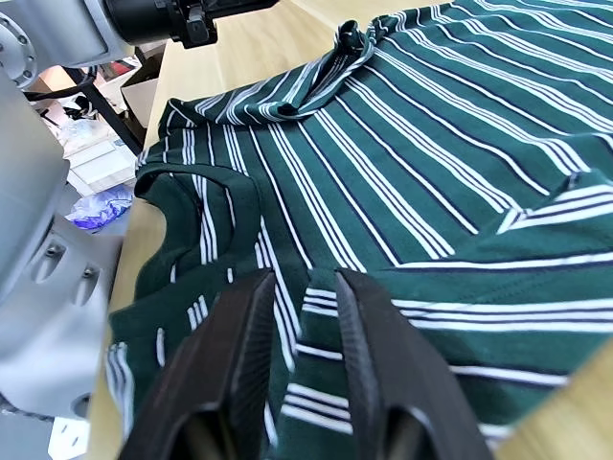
Measure the straight-line distance from the spot at pixel (495, 252) to the spot at pixel (570, 247). A rough figure will do. Use a full sentence. -> Measured in 3D, the distance from the spot at pixel (495, 252) to the spot at pixel (570, 247) is 1 inch.
Give the pixel coordinates of the wooden table. -> (575, 422)
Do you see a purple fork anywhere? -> No.
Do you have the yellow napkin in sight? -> No.
